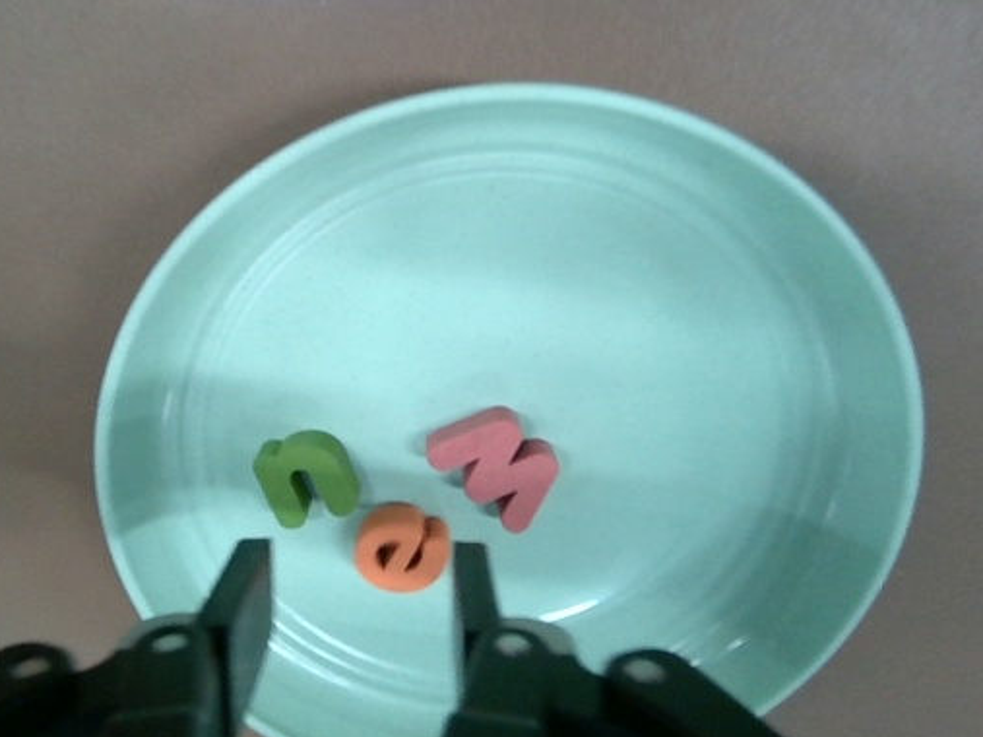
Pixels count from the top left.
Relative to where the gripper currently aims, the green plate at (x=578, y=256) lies 51 mm right and 71 mm up.
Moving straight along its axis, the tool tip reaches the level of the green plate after 27 mm.
